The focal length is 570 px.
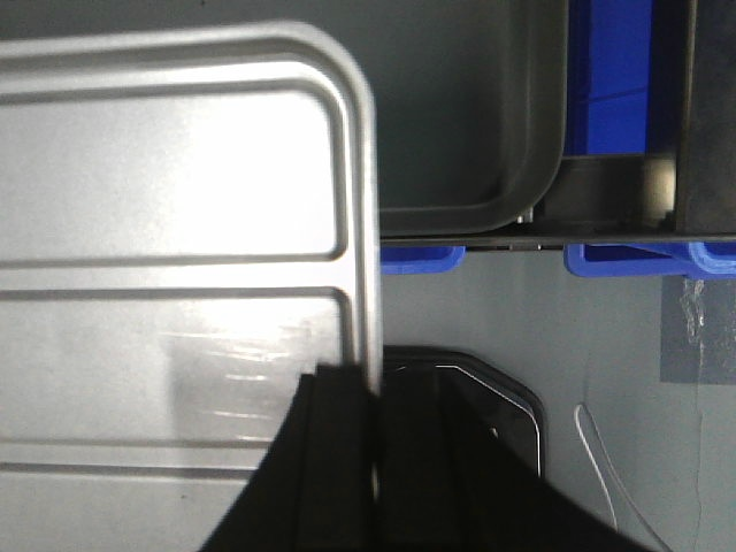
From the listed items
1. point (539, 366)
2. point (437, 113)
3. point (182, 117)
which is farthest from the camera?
point (539, 366)

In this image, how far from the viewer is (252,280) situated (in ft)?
0.443

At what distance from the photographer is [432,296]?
101.8 centimetres

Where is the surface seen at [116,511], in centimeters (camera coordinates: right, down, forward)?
(-6.5, 6.6, 15.0)

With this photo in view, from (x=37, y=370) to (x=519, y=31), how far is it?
0.215m

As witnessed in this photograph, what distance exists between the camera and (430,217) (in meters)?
0.248

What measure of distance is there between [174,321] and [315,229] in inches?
1.67

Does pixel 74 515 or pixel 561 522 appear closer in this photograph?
pixel 561 522

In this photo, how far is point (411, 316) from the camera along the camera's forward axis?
3.316 feet

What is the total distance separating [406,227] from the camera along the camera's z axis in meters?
0.247

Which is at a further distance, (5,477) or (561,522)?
(5,477)

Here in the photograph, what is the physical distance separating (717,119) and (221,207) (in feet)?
0.606

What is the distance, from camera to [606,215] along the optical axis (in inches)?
9.52

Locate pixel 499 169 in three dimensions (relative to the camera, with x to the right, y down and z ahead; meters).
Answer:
(0.057, -0.038, 0.246)

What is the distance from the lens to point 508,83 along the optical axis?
244 mm

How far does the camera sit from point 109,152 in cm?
13.3

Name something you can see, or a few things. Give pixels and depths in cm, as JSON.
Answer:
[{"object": "grey tray", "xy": [460, 114], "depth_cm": 24.9}]

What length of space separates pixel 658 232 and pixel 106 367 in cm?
20.4
